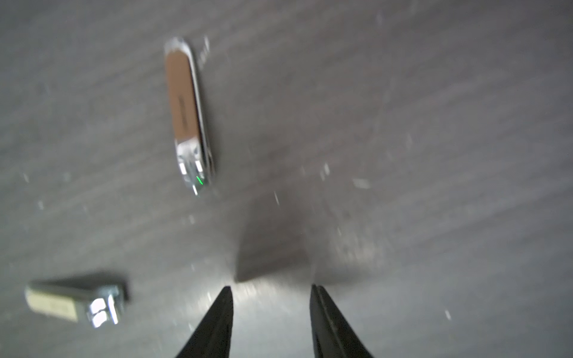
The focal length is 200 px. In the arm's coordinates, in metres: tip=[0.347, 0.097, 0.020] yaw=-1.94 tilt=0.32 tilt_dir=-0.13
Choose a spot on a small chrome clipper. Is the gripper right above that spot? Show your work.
Small chrome clipper: at (192, 144)
Going straight down, the gripper lands at: (282, 281)
Offset right in the image ≈ -0.040 m
Offset up in the image ≈ 0.065 m
Image right, in the arm's axes = (cos(yaw), sin(yaw)) = (cos(-1.94), sin(-1.94)) = (-0.361, -0.933)
Image up, in the arm's axes = (-sin(yaw), cos(yaw)) = (0.933, -0.361)
Move = offset right · image right + offset up · image up = -0.040 · (-0.361, -0.933) + 0.065 · (0.933, -0.361) = (0.075, 0.014) m
Target = tip + move = (0.347, 0.097) + (0.075, 0.014) = (0.422, 0.111) m
Distance to move = √(0.075² + 0.014²) = 0.076 m
Lined up (within 0.02 m)? 0.076 ≥ 0.02, so no
